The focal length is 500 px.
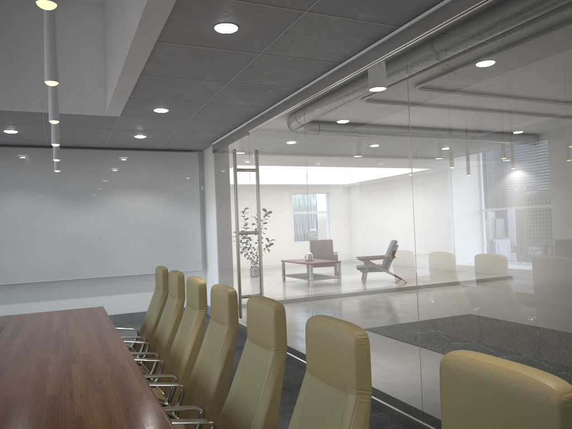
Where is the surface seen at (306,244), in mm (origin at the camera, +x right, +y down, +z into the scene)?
(260, 372, 6159)

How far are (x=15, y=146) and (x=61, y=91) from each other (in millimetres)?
3246

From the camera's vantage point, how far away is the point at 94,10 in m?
6.87

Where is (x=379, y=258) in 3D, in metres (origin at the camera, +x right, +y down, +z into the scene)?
(0.90, 0.42, 4.76)

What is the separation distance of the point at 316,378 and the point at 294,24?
3.06m

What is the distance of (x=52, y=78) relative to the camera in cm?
266

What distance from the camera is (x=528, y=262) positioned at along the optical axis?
3.24 metres

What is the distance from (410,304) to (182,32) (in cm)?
307

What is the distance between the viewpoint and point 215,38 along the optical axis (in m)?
4.41

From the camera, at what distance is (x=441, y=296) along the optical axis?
157 inches

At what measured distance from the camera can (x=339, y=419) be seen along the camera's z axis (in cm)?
194

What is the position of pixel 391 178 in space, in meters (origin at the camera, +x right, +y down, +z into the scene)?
(0.97, -0.33, 4.56)

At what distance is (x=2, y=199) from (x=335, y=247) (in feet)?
21.8

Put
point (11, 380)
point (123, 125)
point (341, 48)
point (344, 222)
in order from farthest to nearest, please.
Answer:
point (123, 125)
point (344, 222)
point (341, 48)
point (11, 380)

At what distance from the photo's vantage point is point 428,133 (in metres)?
4.08

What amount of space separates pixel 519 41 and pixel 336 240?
2.83 meters

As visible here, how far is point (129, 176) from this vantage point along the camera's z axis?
32.4 feet

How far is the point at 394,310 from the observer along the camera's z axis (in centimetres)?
457

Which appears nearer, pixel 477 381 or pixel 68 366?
pixel 477 381

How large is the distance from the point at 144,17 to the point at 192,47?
0.76 meters

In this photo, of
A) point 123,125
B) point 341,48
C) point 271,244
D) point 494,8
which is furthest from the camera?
point 123,125

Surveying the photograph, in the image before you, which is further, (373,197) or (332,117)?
(332,117)

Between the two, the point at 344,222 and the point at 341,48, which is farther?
the point at 344,222
